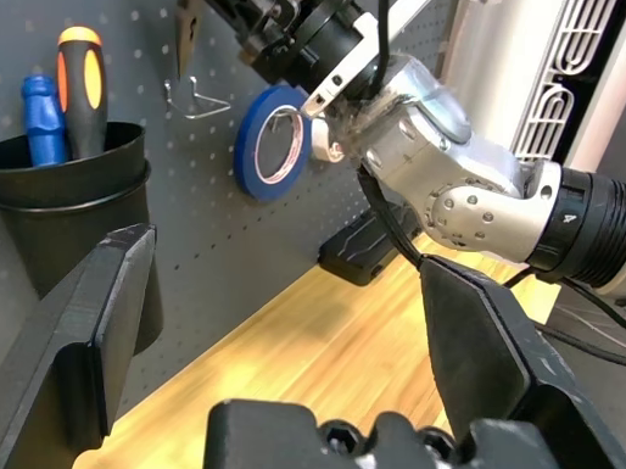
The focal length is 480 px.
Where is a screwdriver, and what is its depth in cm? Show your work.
Location: (79, 62)
Opposite edges: (58, 94), (106, 90)
Apparent size = √((106 - 58)² + (94 - 90)²) = 48 px
Actual size ≈ 2.6 cm
Distance from the camera = focal length · actual size / apparent size = 480 · 2.6 / 48 = 26.0 cm
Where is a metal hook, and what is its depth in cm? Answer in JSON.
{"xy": [222, 105], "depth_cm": 40.3}
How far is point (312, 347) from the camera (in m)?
0.554
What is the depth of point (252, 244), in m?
0.494
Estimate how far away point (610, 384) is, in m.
1.198
